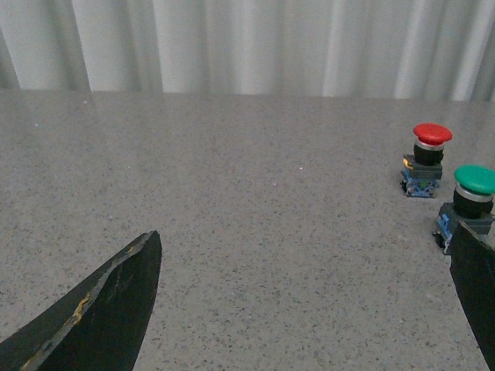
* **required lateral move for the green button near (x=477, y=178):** right
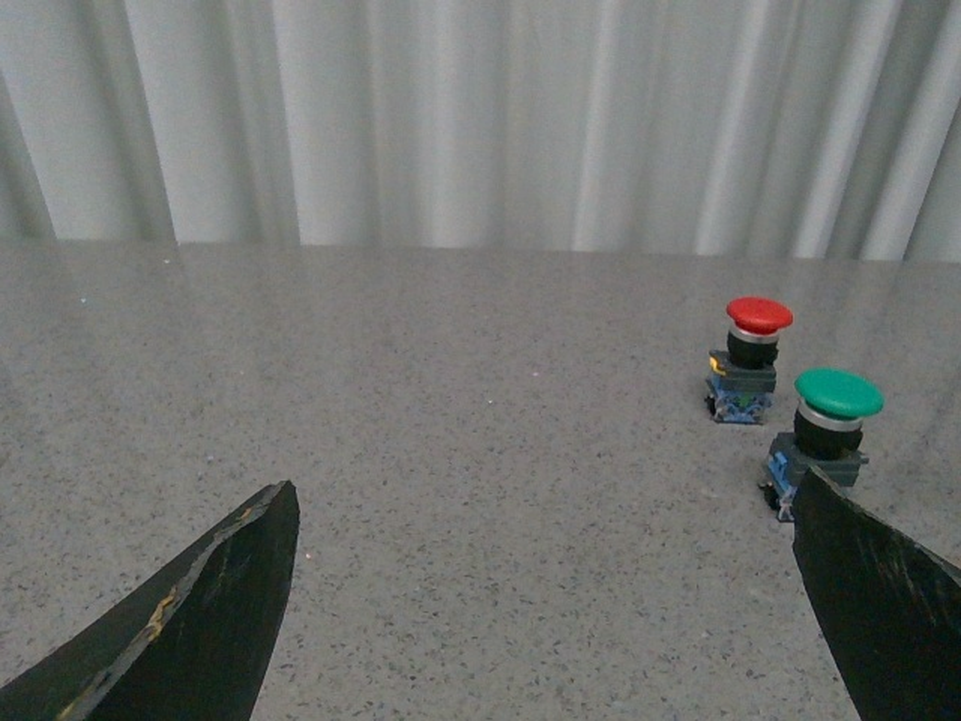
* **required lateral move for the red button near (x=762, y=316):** right
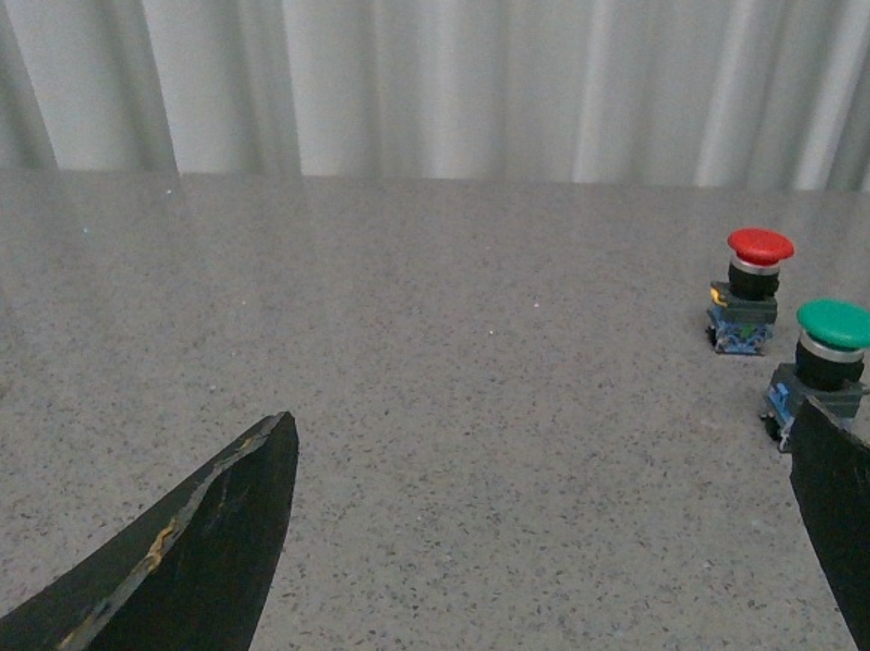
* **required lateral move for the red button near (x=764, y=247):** right
